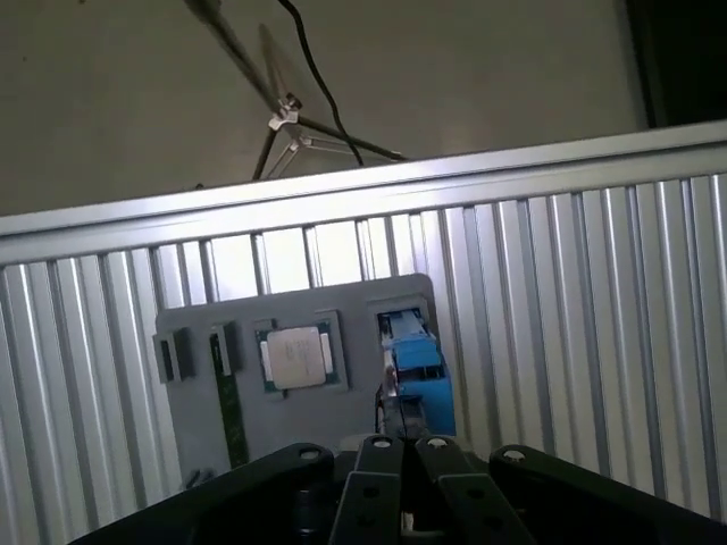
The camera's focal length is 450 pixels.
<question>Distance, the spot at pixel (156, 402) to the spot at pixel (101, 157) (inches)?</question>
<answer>41.6 inches</answer>
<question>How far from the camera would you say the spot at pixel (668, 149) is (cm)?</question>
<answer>33.1 centimeters</answer>
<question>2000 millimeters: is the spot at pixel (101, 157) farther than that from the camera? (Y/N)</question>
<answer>N</answer>
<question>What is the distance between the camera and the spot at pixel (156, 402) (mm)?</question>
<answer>339 millimeters</answer>
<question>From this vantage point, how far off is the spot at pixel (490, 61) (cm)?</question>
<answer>112.8 centimeters</answer>
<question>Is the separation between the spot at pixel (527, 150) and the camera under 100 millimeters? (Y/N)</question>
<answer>N</answer>
